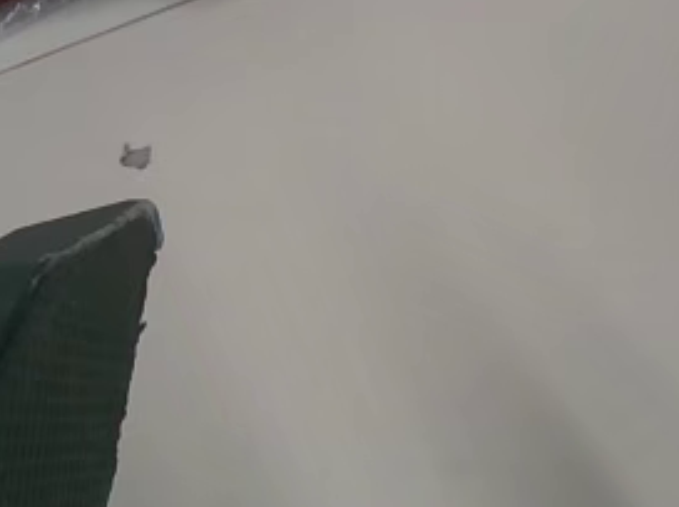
What depth would a depth sensor at the camera report for the point at 304,500?
~17.7 centimeters
Tell me if the point at 18,463 is nearer to the camera than 3 centimeters. Answer yes or no.
no
In this photo, does the point at 272,341 lie less than 10 centimeters from the point the shot was taken from? Answer yes or no.
no
Is the point at 503,36 nearer the camera than the point at 672,262, or is it the reverse?
the point at 672,262
How much is the distance from the point at 18,463 to the point at 272,341?
~12.9 centimeters
What's the range from the camera to the point at 267,339?
~20.0 centimeters
Depth reading at the point at 466,287?
~19.9 centimeters
Estimate the true distance between the point at 672,262 and the point at 267,339.
~8.2 centimeters
